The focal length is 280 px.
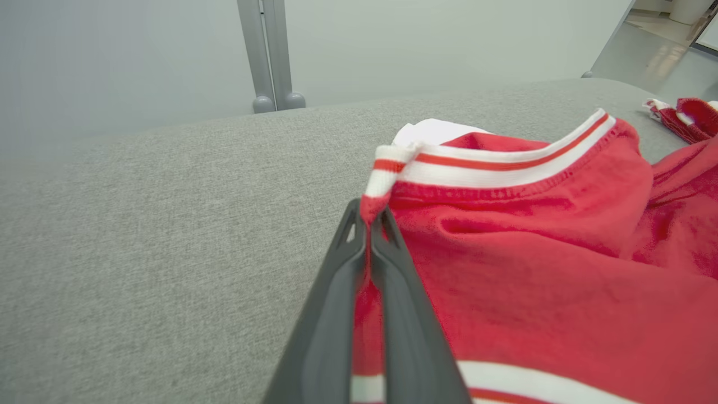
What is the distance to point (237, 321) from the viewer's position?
12.5cm

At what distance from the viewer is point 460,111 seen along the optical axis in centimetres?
29.9

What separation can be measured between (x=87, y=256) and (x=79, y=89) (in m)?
0.47

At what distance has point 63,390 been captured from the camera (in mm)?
100

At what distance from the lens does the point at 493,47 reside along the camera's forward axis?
66.7 cm

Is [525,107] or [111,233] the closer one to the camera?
[111,233]

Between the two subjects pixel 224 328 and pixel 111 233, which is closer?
pixel 224 328

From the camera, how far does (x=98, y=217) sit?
0.525ft

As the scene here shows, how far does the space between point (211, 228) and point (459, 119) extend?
245 millimetres

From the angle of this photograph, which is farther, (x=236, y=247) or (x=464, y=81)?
(x=464, y=81)

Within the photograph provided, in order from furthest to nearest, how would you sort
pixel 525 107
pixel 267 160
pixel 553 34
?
1. pixel 553 34
2. pixel 525 107
3. pixel 267 160

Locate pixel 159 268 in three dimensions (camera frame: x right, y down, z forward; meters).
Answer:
(-0.103, 0.040, 0.140)

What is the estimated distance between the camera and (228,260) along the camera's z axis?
14.6 cm

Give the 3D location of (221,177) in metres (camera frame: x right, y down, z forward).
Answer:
(-0.096, -0.011, 0.193)

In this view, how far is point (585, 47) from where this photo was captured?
780 mm

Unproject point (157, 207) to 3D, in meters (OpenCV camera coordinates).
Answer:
(-0.125, 0.009, 0.168)

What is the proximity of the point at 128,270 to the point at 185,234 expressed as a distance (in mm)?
31

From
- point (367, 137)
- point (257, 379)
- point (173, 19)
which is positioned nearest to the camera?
point (257, 379)

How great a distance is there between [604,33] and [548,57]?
0.675 ft

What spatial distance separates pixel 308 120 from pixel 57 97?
0.47 m

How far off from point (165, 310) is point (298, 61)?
0.51m

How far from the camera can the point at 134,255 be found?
0.14 meters

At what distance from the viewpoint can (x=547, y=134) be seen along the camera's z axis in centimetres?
27.2
